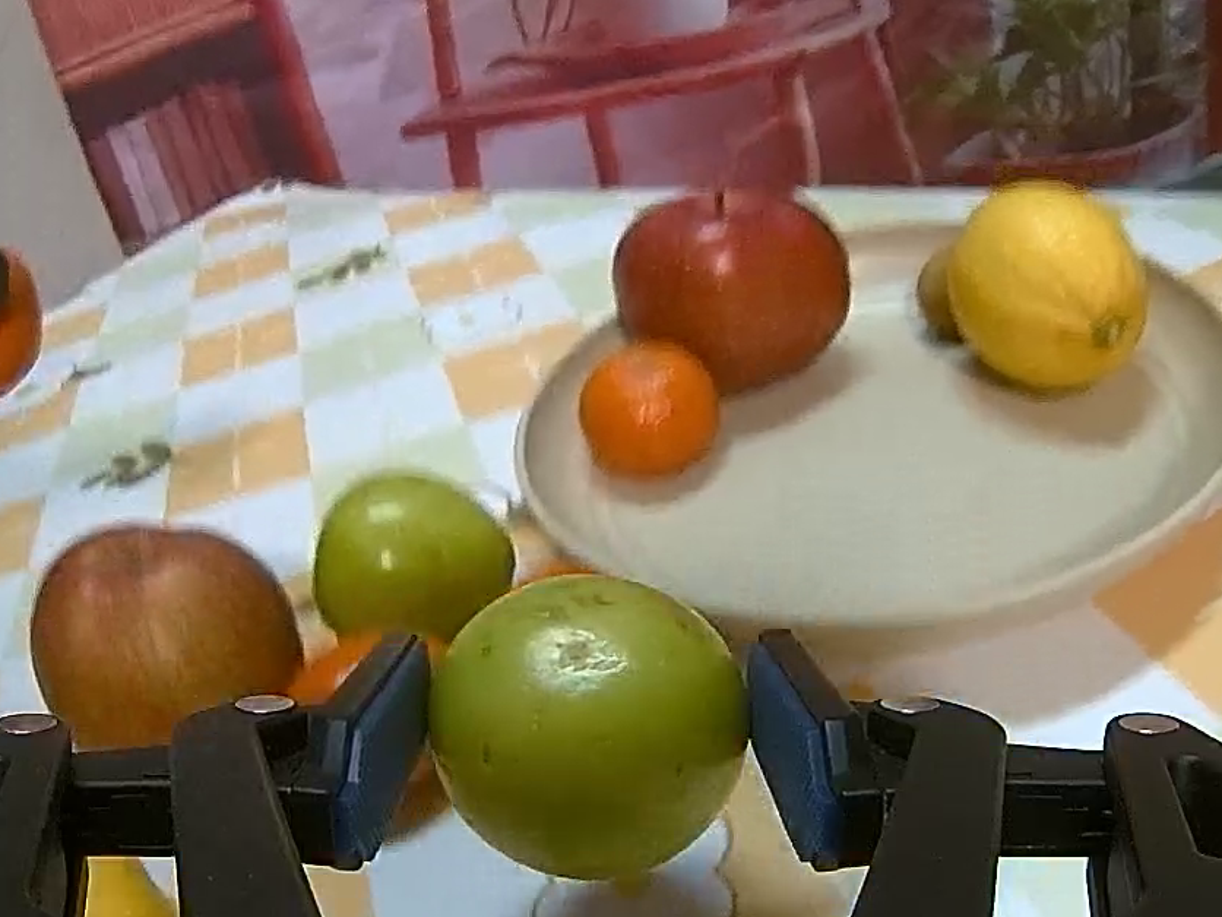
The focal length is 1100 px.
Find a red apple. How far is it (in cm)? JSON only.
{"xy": [740, 278], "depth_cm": 30.0}
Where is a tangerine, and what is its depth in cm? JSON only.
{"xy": [651, 402], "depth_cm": 29.1}
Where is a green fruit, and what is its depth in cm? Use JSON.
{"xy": [585, 707], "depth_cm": 12.5}
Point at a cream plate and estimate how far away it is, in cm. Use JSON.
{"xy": [886, 483], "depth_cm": 27.9}
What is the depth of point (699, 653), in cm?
13.4
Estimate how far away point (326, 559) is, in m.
0.249
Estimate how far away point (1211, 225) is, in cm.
37.2
